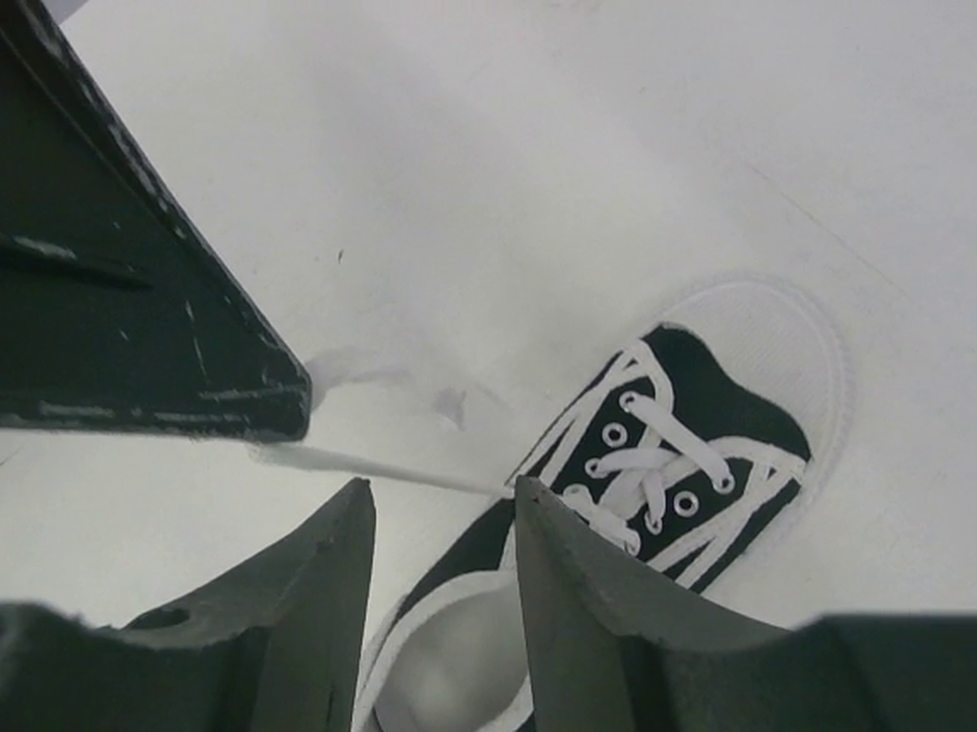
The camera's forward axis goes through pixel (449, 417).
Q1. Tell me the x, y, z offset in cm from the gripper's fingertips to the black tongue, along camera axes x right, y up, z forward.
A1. (9.9, 2.1, 9.4)

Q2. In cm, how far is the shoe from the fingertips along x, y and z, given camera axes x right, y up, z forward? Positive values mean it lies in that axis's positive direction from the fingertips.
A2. (8.2, 0.5, 8.7)

